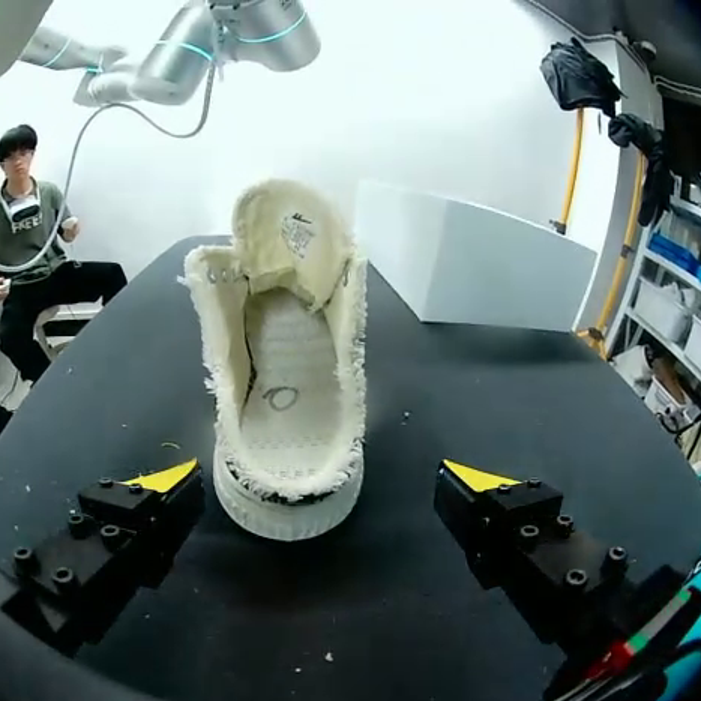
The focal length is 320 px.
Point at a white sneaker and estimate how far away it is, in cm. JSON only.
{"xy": [276, 293], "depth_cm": 25.0}
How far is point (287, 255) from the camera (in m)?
0.222
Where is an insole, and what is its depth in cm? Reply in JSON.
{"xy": [288, 416], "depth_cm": 18.9}
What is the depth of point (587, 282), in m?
0.349
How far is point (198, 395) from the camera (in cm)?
21.1
